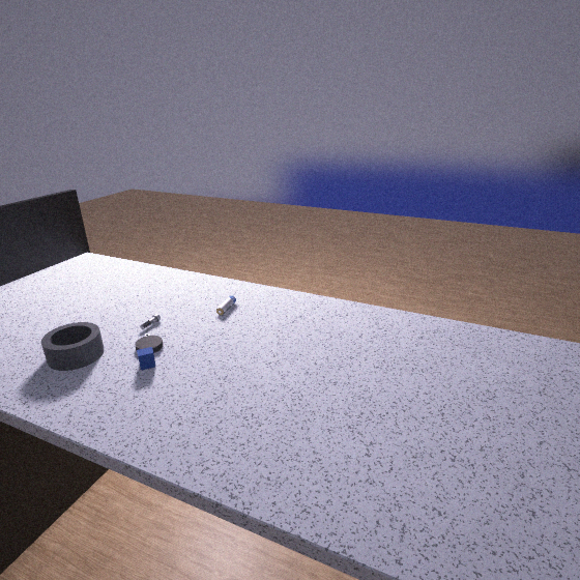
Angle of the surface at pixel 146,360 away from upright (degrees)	1
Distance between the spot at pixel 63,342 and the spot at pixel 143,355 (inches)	8.0
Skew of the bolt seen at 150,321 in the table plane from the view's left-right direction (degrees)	65
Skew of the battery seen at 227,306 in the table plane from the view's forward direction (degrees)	18
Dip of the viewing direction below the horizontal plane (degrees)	25
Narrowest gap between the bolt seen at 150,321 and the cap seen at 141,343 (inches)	1.7
